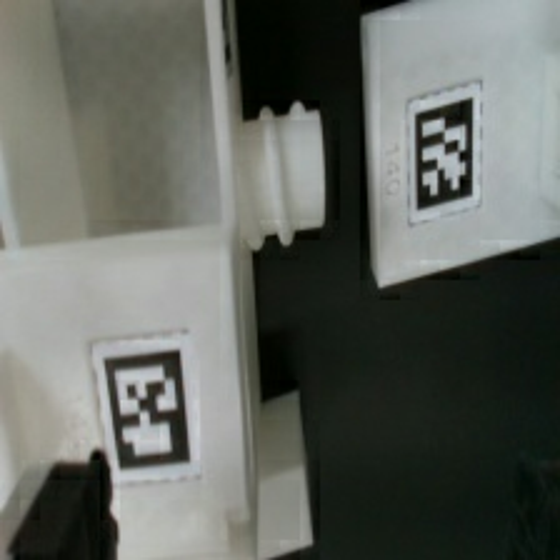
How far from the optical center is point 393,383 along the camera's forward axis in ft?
0.562

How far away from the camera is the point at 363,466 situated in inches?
7.07

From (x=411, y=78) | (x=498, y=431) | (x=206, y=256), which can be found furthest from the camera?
(x=498, y=431)

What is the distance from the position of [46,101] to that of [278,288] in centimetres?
8.9

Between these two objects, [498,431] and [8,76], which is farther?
[498,431]

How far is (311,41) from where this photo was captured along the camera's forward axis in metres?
0.142

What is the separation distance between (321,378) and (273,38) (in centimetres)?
8.0

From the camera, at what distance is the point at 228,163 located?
0.103 metres

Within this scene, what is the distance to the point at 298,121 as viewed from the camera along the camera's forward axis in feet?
0.372

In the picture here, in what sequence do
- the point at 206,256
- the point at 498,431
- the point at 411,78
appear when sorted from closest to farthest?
the point at 206,256, the point at 411,78, the point at 498,431

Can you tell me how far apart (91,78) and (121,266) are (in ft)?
0.211

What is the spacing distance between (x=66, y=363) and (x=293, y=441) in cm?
8.1

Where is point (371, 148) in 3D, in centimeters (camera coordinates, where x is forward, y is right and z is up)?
(13.9, 3.1, 2.5)

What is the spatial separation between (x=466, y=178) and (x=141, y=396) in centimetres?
11.5

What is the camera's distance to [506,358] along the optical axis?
0.171 m

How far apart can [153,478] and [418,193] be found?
10.2 cm

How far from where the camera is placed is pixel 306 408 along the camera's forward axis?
17.2 cm

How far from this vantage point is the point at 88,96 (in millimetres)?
141

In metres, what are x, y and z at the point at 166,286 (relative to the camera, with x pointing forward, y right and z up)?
(0.098, -0.029, -0.001)

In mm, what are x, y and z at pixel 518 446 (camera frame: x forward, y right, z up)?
(180, 107, -44)

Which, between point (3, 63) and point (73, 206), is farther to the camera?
point (73, 206)

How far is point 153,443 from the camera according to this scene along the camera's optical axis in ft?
0.352
